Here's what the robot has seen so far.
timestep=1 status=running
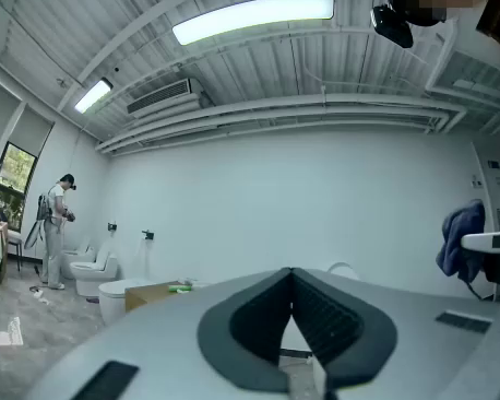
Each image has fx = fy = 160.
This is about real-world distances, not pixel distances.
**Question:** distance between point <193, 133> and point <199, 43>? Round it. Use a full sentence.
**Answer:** The straight-line distance between point <193, 133> and point <199, 43> is 4 feet.

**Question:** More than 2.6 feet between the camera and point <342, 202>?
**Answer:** yes

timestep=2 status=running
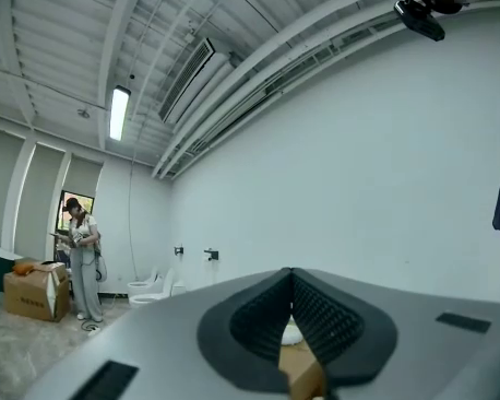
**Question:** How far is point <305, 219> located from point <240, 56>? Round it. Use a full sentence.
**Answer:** distance from point <305, 219> to point <240, 56> is roughly 5 feet

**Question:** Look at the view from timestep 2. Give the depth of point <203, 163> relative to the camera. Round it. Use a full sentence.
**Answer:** The depth of point <203, 163> is 8 feet.

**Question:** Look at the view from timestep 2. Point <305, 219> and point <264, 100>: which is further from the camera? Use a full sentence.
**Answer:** Depth comparison of point <305, 219> and point <264, 100>: the farther is point <264, 100>.

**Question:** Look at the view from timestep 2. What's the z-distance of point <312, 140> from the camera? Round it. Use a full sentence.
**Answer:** In camera coordinates, point <312, 140> has a depth of 4 feet.

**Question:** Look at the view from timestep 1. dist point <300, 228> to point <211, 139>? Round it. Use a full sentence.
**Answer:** Going straight from point <300, 228> to point <211, 139> covers 6 feet.

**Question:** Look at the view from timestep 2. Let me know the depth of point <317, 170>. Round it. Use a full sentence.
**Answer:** The camera sees point <317, 170> at a depth of 3 feet.

